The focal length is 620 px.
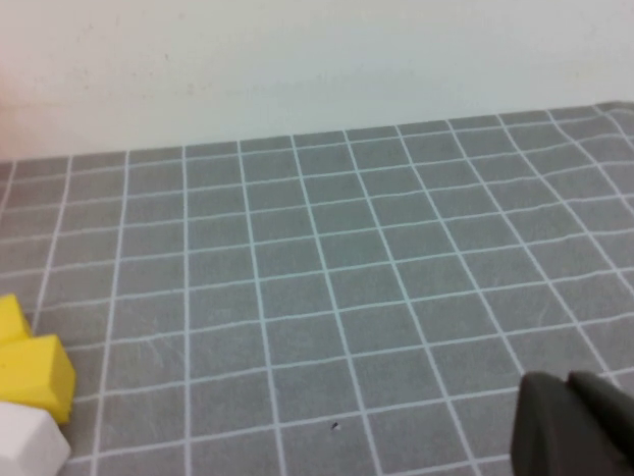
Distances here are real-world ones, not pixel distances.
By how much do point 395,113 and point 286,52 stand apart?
4.79 inches

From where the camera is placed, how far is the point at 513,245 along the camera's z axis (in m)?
0.47

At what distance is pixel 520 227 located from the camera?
1.581ft

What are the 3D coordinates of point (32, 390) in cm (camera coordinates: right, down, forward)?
(-15.1, 8.1, 32.9)

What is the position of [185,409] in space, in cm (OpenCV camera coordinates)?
(-7.6, 9.9, 35.7)

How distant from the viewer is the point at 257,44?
1.741ft

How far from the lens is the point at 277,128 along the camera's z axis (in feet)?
1.90

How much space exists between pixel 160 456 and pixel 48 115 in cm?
33.8

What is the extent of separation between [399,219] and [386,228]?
0.050ft

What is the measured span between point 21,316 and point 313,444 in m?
0.19

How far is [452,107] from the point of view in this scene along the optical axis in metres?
0.60

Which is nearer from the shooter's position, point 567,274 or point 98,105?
point 567,274

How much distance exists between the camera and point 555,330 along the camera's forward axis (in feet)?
1.33

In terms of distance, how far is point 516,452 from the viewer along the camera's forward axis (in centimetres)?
11.6

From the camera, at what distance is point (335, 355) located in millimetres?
387

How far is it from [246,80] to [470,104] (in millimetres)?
216

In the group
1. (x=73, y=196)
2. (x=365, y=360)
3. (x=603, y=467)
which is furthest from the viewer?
(x=73, y=196)

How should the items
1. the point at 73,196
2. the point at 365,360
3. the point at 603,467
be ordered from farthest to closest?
the point at 73,196 → the point at 365,360 → the point at 603,467

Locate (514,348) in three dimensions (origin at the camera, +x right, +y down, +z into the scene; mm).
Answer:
(126, 70, 395)

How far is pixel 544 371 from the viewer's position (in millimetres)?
382

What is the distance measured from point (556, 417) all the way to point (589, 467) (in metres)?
0.01

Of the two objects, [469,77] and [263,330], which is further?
[469,77]

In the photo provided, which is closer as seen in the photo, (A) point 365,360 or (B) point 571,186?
(A) point 365,360
